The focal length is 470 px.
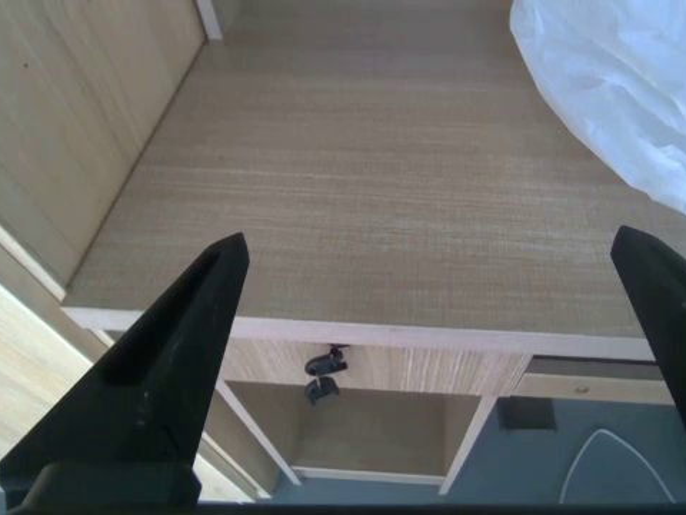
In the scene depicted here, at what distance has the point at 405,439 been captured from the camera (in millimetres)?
773

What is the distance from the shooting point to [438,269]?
301 mm

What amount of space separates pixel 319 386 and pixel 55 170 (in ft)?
0.713

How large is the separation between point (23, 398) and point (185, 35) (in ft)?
1.127

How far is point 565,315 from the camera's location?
0.907ft

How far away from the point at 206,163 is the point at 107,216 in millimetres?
79

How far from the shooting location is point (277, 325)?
295mm

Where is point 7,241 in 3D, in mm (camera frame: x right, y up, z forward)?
(-178, 9, 265)

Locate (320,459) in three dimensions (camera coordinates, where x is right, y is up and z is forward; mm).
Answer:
(-34, -331, 765)

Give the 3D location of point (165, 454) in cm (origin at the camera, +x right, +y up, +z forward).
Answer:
(-3.1, -3.5, 8.4)

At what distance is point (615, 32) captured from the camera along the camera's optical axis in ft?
0.950

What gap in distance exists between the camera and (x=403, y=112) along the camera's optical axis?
0.396m

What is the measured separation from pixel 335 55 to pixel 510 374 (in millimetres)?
332

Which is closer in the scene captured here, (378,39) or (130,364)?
(130,364)

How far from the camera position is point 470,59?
0.439 m

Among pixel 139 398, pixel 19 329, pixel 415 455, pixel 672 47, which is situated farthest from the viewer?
pixel 415 455

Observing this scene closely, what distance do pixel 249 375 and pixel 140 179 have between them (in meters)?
0.178

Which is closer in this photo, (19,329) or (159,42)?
(19,329)

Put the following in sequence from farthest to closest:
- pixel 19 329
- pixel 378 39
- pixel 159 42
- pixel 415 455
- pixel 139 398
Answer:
pixel 415 455 > pixel 378 39 > pixel 159 42 > pixel 19 329 > pixel 139 398

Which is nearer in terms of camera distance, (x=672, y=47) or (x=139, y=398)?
(x=139, y=398)

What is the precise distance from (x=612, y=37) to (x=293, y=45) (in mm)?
290

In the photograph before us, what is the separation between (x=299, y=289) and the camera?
11.82 inches

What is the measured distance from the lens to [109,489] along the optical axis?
0.213 feet
